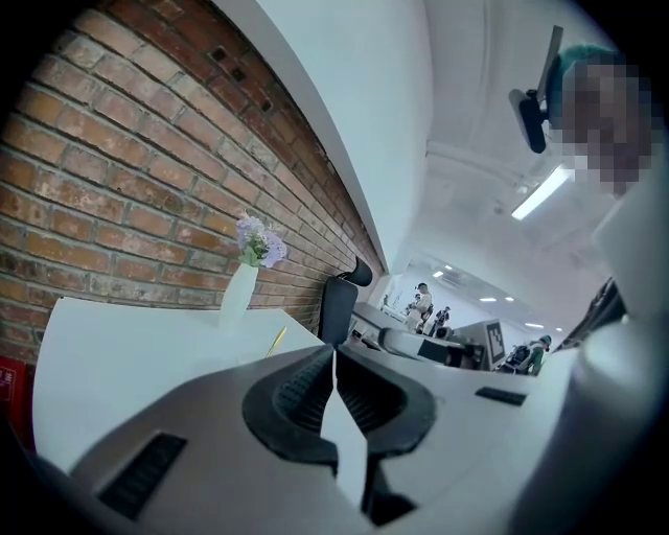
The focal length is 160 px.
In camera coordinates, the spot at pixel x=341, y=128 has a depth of 0.39 meters.
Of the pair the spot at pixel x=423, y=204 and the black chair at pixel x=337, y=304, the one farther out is the spot at pixel x=423, y=204.
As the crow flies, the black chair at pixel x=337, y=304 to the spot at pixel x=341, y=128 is 0.94 meters.
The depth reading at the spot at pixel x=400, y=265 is 3.05 meters.
